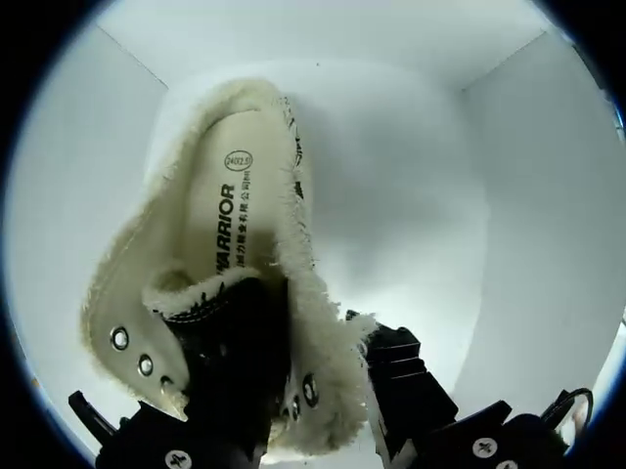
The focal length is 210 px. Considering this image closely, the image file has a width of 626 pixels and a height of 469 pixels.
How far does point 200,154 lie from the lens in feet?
0.347

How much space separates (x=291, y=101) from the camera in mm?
117

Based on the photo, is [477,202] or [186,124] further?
[477,202]

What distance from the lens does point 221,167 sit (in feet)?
0.350

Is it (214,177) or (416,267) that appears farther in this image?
(416,267)

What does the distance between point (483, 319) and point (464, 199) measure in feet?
0.400

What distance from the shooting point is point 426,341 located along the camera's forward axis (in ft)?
0.447

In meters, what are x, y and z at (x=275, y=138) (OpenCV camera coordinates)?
(-0.025, -0.059, 0.107)

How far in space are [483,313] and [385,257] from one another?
133 millimetres

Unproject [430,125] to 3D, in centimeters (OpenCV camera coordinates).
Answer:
(8.6, -8.8, 12.4)

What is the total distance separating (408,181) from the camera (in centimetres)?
12.6

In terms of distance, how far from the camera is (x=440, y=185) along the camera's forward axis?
0.127m

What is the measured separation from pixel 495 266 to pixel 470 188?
0.268 feet

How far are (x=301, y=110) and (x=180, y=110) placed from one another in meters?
0.097

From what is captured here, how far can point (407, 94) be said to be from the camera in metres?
0.120

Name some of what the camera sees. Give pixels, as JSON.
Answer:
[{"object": "fleecy shoe", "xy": [240, 225]}]

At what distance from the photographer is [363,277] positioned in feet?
0.421
